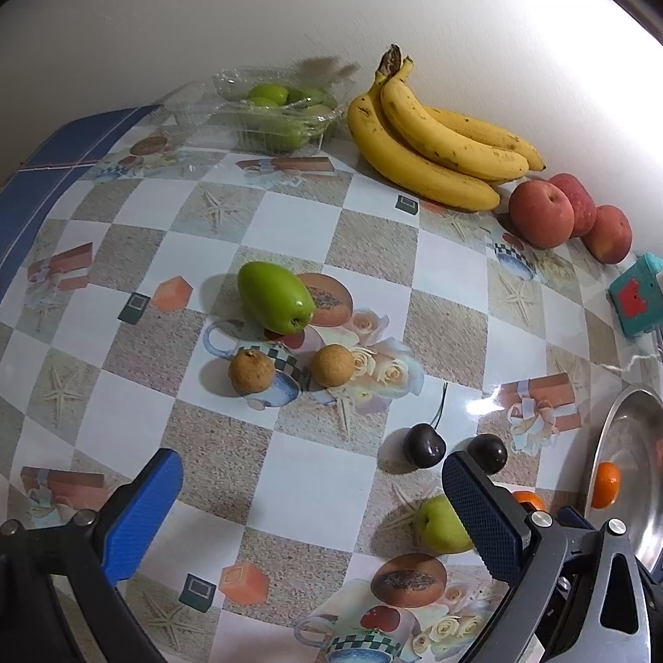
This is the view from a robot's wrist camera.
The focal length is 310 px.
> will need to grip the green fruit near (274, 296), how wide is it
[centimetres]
Approx. 3.5 centimetres.
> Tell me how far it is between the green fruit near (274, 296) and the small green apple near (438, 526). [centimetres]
Approx. 15.9 centimetres.
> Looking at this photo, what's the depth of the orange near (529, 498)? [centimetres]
Approx. 15.2 centimetres.
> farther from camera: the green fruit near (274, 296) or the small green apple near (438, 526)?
The green fruit.
